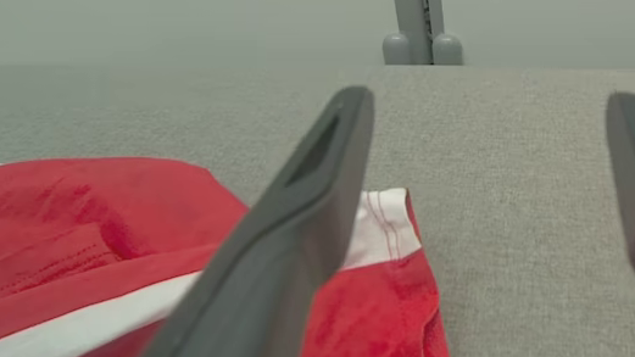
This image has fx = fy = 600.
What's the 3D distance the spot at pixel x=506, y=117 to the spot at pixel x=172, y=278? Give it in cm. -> Around 22.6 cm
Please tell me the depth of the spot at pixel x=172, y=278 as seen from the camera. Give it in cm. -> Around 27.5 cm
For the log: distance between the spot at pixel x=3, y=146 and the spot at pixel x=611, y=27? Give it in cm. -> Around 61.1 cm
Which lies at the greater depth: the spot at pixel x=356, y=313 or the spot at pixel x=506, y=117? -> The spot at pixel x=506, y=117
